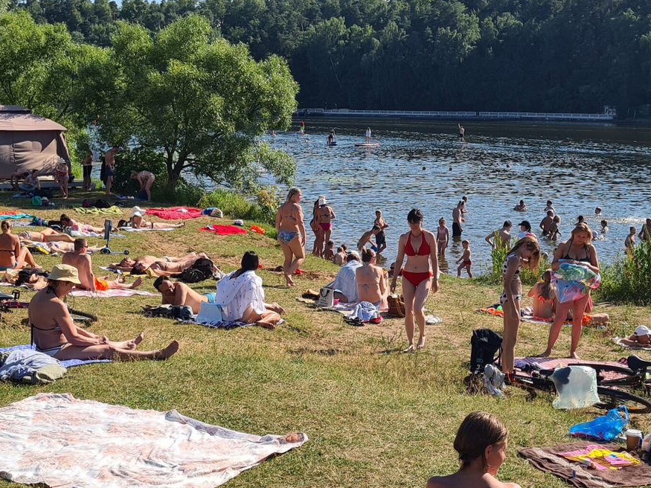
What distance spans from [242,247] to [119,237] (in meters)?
2.53

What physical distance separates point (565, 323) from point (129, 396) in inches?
248

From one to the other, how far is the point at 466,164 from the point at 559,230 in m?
25.2

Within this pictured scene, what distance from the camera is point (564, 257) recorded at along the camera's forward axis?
37.3 ft

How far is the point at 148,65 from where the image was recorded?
3009cm

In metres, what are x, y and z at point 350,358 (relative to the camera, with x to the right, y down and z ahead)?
(0.28, 1.32, 10.62)

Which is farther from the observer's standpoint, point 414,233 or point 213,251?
point 213,251

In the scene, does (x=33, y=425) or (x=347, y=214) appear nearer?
(x=33, y=425)

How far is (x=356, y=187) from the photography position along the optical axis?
139ft

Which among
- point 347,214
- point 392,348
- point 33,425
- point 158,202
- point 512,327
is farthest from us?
point 347,214

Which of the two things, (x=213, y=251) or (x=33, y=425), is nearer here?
(x=33, y=425)

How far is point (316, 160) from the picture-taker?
187ft

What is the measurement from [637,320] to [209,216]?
12955 mm

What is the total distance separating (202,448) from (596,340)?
7.25m

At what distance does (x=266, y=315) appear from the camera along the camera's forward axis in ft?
40.0

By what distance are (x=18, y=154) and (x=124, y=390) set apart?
21.0 meters

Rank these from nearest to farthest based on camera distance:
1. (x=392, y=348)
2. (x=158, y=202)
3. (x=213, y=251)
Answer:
1. (x=392, y=348)
2. (x=213, y=251)
3. (x=158, y=202)

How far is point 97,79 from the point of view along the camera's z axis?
31.6 m

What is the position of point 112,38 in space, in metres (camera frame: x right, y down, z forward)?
(-7.09, -6.86, 31.22)

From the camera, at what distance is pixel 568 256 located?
11332mm

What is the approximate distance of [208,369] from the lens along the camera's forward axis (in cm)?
924

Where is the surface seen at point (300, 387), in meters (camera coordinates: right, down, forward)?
(-0.23, 1.35, 8.73)

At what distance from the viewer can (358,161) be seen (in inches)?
2217
